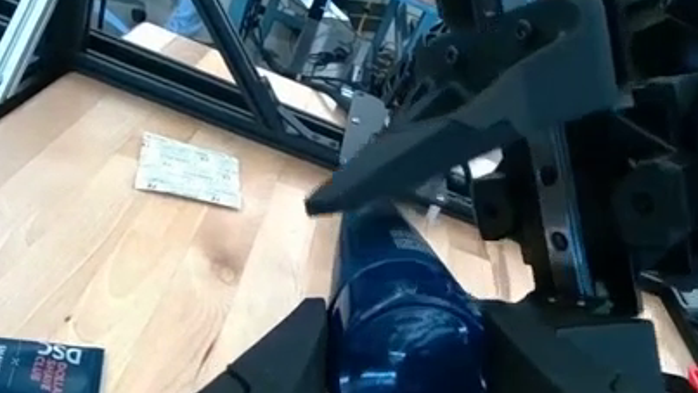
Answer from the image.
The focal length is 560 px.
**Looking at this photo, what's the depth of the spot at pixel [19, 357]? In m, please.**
0.296 meters.

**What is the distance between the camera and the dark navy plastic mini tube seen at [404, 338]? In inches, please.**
3.5 inches.

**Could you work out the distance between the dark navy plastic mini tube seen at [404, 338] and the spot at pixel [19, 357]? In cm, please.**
28.4 centimeters.

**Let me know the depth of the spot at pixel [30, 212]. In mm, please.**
407 millimeters.

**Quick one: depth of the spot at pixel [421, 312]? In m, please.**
0.089 meters.

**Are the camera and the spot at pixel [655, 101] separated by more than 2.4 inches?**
Yep.

